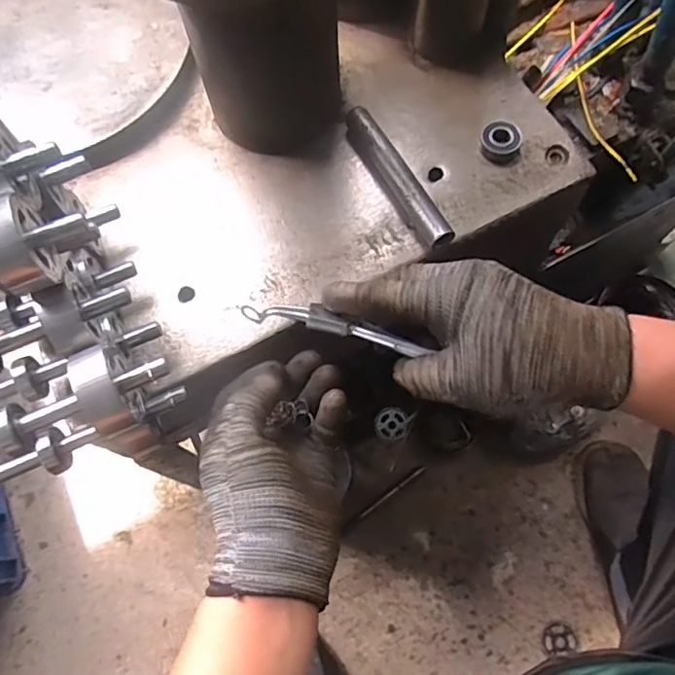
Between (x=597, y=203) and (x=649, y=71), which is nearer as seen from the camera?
(x=649, y=71)

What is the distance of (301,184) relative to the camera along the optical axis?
18.37 inches

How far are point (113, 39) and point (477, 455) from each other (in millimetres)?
685

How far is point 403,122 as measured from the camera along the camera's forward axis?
1.595 feet

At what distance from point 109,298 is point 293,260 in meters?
0.151

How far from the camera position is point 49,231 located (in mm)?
300

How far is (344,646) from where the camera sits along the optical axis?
2.383 feet

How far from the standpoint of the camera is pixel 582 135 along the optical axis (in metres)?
0.578

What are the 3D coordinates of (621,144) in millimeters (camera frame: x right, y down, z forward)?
(304, -206, 593)

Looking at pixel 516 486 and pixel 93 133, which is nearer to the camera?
pixel 93 133

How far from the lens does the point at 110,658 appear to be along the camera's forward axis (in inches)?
29.38

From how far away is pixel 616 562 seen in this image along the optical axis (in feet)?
2.255

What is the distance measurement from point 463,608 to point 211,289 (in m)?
0.568

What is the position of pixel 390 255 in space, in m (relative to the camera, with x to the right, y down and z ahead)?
(0.042, -0.065, 0.438)

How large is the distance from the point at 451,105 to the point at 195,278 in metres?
0.271

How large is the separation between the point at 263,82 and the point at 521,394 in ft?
0.947

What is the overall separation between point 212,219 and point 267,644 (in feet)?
1.043

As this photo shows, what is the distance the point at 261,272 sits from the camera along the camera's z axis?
43.6cm

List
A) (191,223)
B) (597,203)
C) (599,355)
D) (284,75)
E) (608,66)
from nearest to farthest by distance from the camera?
(599,355), (284,75), (191,223), (608,66), (597,203)

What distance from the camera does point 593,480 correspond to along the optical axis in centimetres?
77.4

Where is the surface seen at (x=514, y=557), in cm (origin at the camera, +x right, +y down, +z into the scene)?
(24.2, 30.2, 76.1)

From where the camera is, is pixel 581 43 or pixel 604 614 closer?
pixel 581 43

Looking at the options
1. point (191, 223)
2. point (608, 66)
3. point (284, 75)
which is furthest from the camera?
point (608, 66)
